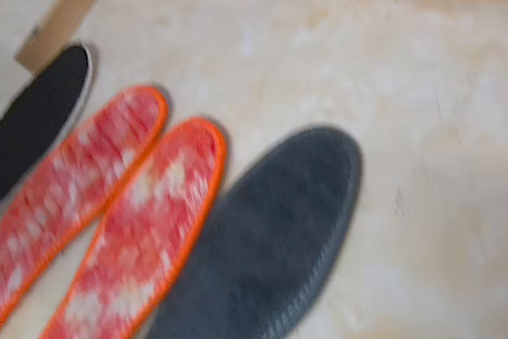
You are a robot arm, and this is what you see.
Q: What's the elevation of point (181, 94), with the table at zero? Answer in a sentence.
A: Its height is 0.0 cm.
